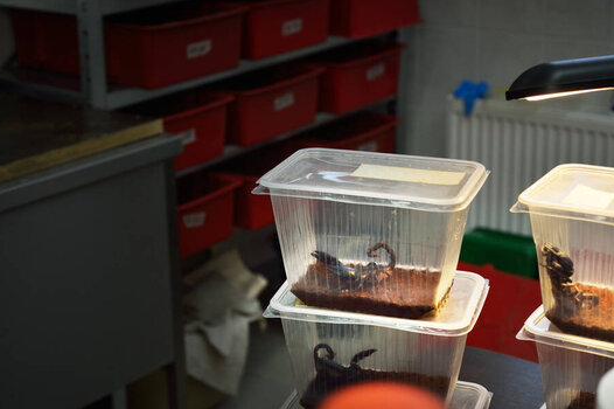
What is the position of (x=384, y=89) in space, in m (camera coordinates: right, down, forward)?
(0.29, -0.42, 3.17)

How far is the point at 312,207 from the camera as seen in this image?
3.28 feet

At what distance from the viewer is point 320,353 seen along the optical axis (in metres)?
1.01

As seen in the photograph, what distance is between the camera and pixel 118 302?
6.62ft

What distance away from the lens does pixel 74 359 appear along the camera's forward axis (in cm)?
194

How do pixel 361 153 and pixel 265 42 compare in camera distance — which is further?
pixel 265 42

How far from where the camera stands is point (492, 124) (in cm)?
305

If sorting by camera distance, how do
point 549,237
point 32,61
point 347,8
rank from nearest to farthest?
point 549,237 < point 32,61 < point 347,8

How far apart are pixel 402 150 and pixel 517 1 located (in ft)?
2.58

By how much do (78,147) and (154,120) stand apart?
24 centimetres

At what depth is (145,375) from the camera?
7.65ft

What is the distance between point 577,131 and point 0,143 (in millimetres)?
1871

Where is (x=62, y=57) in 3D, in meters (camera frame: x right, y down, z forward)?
(-0.67, -0.40, 2.34)

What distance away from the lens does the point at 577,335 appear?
942 millimetres

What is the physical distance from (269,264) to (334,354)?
2338mm

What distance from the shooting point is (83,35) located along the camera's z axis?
85.5 inches

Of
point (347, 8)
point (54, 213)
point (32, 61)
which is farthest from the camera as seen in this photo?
point (347, 8)

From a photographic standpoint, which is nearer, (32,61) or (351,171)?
(351,171)

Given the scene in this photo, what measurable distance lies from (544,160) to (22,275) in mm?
1872

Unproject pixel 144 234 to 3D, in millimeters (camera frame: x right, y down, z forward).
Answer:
(-390, 71, 2050)

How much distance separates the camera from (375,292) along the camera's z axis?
38.7 inches

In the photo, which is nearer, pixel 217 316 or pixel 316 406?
pixel 316 406

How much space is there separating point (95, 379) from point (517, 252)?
1484mm
